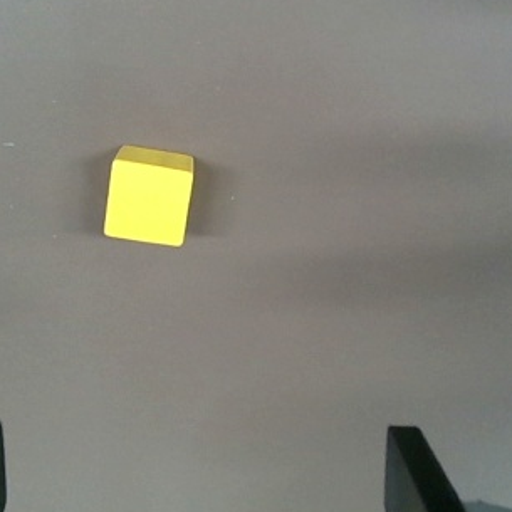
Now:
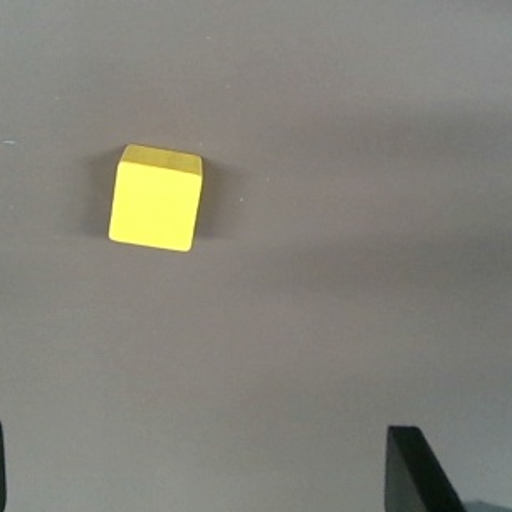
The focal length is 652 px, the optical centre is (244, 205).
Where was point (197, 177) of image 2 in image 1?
[188, 174]
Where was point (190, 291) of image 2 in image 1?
[184, 288]
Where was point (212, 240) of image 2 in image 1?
[204, 237]
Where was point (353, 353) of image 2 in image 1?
[344, 348]
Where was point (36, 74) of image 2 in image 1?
[34, 79]
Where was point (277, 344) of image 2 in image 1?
[270, 340]
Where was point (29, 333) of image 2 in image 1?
[28, 330]
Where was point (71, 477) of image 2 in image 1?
[69, 474]
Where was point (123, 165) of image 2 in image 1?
[117, 163]
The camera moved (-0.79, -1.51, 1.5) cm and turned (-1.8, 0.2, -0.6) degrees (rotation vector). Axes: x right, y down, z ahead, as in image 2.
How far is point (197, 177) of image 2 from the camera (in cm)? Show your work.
Match in image 1: (188, 174)
Lens distortion: small
Corrected for the turn = (188, 174) rotated by (1.8, -0.2, 0.6) degrees = (186, 153)
Shift in y = 153 - 177 = -24 px
Pixels from centre = 153 - 205 = -52 px
Depth = (focal length · move down - pixels from centre · move ahead) / shift = (652 · (-1.51) - (-52) · 1.5) / (-24) = (-984.52 - (-78)) / (-24) = -906.52 / (-24) = 37.8 cm
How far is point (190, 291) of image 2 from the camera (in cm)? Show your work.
Match in image 1: (184, 288)
Lens distortion: small
Corrected for the turn = (184, 288) rotated by (1.8, -0.2, 0.6) degrees = (181, 267)
Shift in y = 267 - 291 = -24 px
Pixels from centre = 267 - 205 = 62 px
Depth = (focal length · move down - pixels from centre · move ahead) / shift = (652 · (-1.51) - 62 · 1.5) / (-24) = (-984.52 - 93) / (-24) = -1077.52 / (-24) = 44.9 cm
